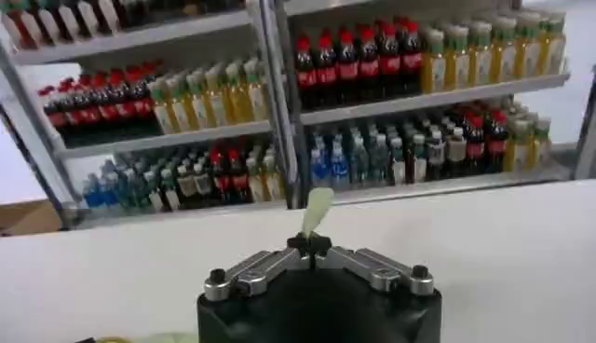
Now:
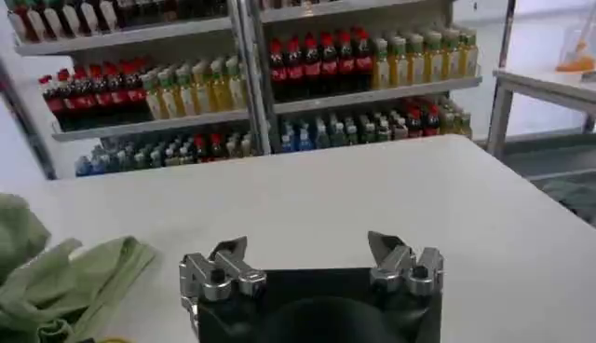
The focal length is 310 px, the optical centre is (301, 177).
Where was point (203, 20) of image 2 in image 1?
[216, 16]
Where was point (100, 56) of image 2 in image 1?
[108, 62]
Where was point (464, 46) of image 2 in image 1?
[546, 34]
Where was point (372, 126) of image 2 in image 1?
[422, 138]
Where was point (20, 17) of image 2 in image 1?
[13, 21]
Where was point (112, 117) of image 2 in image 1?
[118, 132]
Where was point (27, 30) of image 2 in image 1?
[22, 35]
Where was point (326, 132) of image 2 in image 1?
[364, 146]
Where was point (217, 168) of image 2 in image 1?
[220, 230]
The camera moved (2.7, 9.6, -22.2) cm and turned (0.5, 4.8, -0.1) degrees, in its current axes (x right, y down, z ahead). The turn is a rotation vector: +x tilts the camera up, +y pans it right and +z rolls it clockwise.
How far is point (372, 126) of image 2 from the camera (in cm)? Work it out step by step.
Same point in image 1: (422, 138)
Lens distortion: small
With the camera's turn undone = (422, 138) rotated by (-0.5, -4.8, 0.1) degrees = (393, 142)
Disparity in x = 393 - 372 = 21 px
Pixels from centre = 393 - 301 = 92 px
Depth = (focal length · move right - pixels from centre · move ahead) / disparity = (310 · 2.7 - 92 · (-22.2)) / 21 = (837 - (-2042.4)) / 21 = 2879.4 / 21 = 137.1 cm
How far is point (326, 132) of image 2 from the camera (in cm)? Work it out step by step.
Same point in image 1: (364, 146)
Lens distortion: small
With the camera's turn undone = (364, 146) rotated by (-0.5, -4.8, 0.1) degrees = (337, 149)
Disparity in y = 149 - 132 = 17 px
Pixels from centre = 149 - 177 = -28 px
Depth = (focal length · move down - pixels from centre · move ahead) / disparity = (310 · 9.6 - (-28) · (-22.2)) / 17 = (2976 - 621.6) / 17 = 2354.4 / 17 = 138.5 cm
